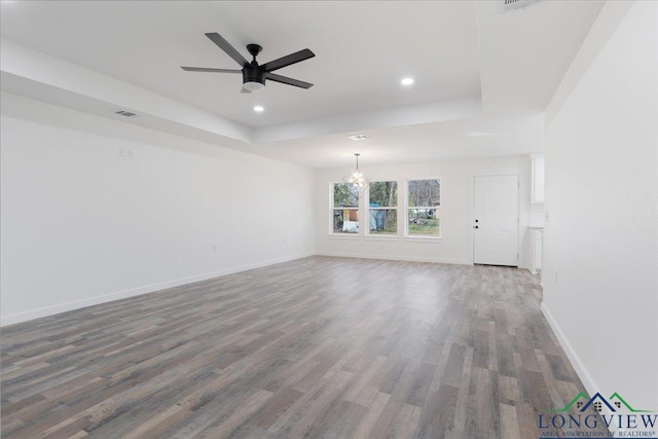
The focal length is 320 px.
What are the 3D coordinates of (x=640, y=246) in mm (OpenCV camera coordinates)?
(1430, 123, 1464)

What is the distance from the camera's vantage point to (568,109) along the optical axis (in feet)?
9.08

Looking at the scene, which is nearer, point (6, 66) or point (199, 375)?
point (199, 375)

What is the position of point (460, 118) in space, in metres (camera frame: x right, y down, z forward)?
(1.80, -1.38, 4.36)

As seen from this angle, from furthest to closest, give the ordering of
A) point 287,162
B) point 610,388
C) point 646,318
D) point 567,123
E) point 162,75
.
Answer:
1. point 287,162
2. point 162,75
3. point 567,123
4. point 610,388
5. point 646,318

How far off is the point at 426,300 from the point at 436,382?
2.19 meters

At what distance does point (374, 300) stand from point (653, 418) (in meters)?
3.12

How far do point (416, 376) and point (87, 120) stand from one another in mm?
4873

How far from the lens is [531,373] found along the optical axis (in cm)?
233

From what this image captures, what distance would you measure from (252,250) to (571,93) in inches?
233

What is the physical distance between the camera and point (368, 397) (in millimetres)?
2045

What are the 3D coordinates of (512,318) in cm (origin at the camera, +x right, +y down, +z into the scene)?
(208, 112, 360)

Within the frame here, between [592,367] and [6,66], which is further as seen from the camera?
[6,66]

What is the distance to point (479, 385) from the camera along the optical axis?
2.18 m

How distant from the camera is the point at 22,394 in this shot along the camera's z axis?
209 centimetres

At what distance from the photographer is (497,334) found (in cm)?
310

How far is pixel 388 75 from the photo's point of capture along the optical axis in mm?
3658

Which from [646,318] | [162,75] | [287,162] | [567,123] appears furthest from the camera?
[287,162]

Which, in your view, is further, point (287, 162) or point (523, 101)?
point (287, 162)

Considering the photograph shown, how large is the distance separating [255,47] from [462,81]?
7.90ft

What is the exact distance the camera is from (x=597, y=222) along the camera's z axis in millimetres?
1989

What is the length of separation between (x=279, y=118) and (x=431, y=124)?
7.97ft

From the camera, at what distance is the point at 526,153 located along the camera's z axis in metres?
6.91
